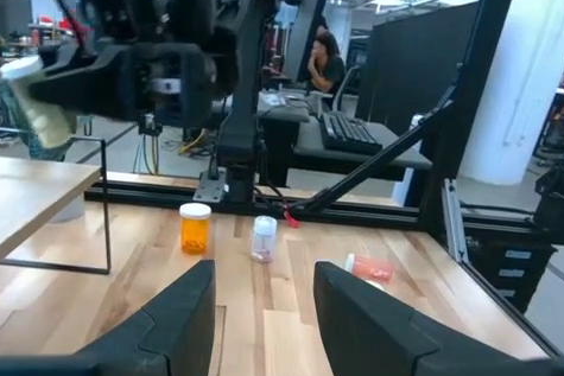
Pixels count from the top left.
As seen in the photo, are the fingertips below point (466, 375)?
no

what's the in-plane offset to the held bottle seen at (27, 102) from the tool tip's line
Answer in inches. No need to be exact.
left: 6 and up: 1

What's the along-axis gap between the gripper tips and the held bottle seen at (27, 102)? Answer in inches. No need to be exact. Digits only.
7

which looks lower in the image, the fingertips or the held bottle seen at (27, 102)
the fingertips

